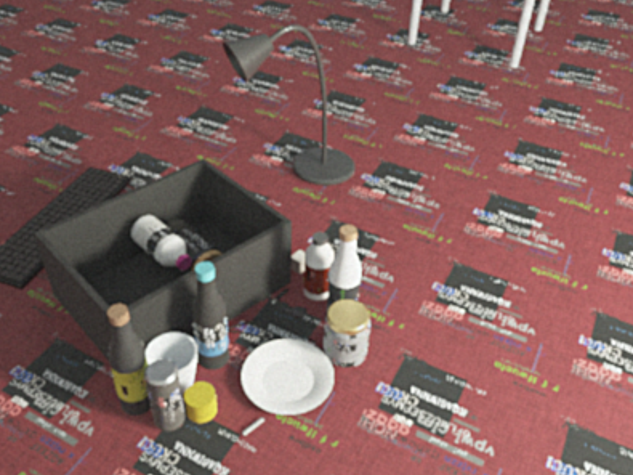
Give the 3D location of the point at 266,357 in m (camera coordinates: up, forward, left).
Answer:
(-0.225, 1.205, 0.095)

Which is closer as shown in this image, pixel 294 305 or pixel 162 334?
pixel 162 334

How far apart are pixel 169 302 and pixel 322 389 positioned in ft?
1.036

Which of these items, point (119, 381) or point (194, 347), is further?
point (194, 347)

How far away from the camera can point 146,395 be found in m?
1.090

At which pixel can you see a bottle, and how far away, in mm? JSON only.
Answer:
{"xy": [161, 243], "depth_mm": 1272}

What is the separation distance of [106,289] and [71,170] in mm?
486

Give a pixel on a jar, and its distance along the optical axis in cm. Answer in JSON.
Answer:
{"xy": [346, 332], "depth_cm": 114.4}

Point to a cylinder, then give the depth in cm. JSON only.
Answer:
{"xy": [201, 401], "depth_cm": 108.3}

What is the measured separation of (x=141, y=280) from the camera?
1359mm

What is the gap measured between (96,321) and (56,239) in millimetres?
218

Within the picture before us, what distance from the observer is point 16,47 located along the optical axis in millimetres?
2246

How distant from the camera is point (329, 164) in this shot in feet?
5.577

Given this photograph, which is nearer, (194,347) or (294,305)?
(194,347)

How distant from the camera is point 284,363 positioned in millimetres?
1204

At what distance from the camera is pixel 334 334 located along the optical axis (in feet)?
3.793

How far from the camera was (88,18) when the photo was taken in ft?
8.108

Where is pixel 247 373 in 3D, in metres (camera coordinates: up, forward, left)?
(-0.248, 1.169, 0.127)

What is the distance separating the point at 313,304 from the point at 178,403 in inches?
14.88

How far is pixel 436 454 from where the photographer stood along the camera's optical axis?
107.8cm
